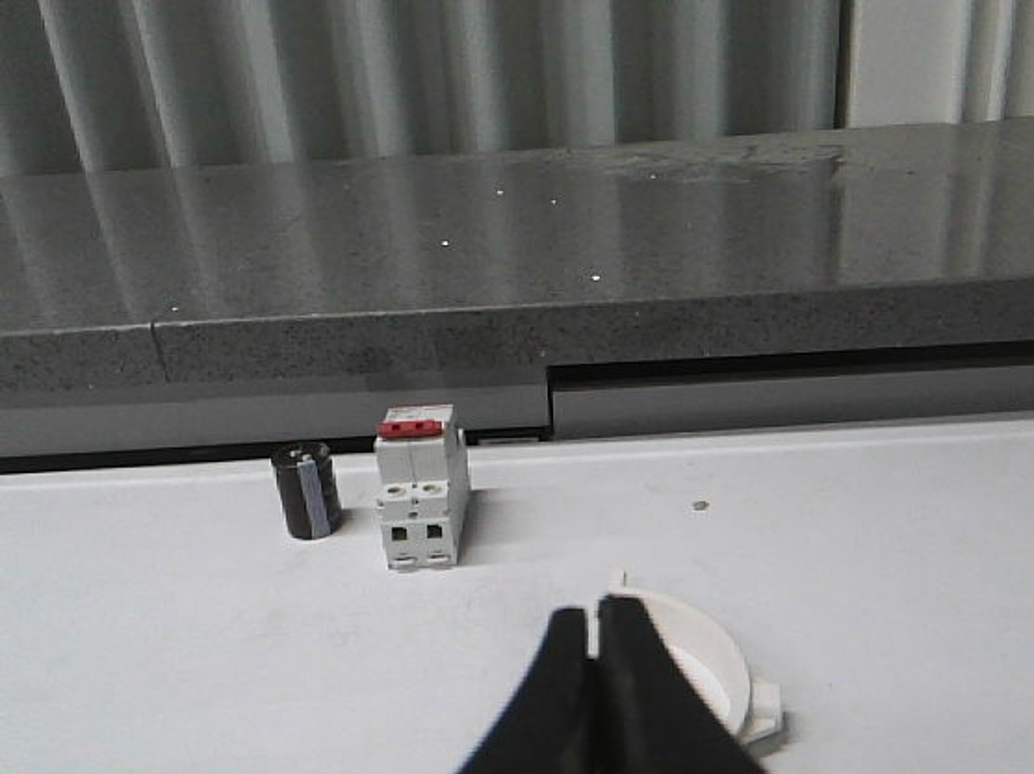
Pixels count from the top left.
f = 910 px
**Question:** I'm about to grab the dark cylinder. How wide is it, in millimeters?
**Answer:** 27 millimetres

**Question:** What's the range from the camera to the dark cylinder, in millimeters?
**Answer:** 473 millimetres or so.

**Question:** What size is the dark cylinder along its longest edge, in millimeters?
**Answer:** I'd say 51 millimetres.

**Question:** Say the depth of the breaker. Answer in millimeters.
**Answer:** It's roughly 449 millimetres from the lens.

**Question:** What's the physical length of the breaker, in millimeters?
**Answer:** Somewhere around 80 millimetres.

